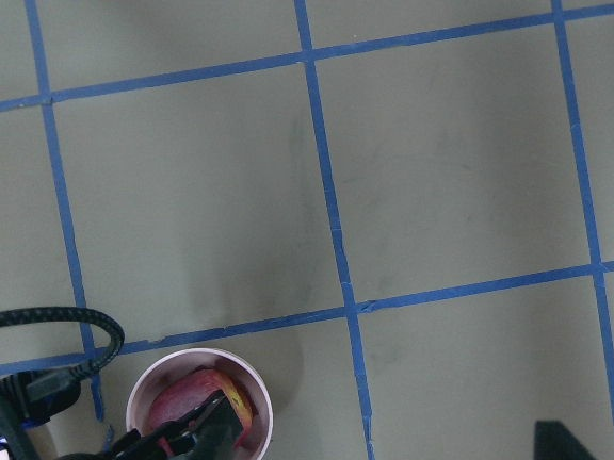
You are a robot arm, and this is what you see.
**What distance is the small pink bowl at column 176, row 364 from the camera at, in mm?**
Approximately 422 mm

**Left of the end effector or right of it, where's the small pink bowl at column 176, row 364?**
Left

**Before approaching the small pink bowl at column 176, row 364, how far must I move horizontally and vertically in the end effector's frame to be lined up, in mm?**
Left: 156 mm, down: 61 mm

